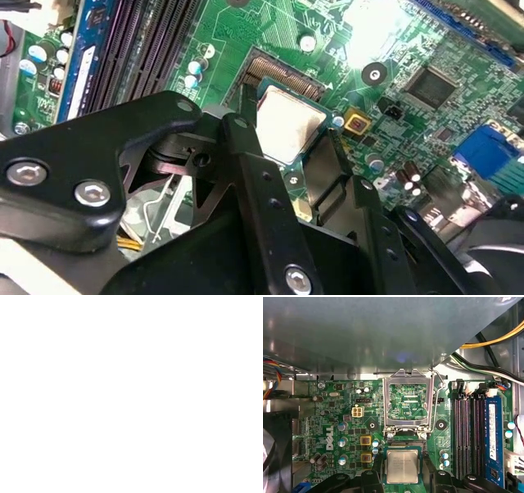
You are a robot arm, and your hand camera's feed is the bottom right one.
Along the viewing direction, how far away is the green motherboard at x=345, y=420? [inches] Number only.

6.9

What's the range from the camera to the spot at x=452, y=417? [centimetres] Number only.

17.7

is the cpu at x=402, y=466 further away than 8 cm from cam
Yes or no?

yes

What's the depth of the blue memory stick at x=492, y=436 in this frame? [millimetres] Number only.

156

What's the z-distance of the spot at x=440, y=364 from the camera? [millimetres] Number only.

189

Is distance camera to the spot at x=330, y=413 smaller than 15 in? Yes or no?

yes

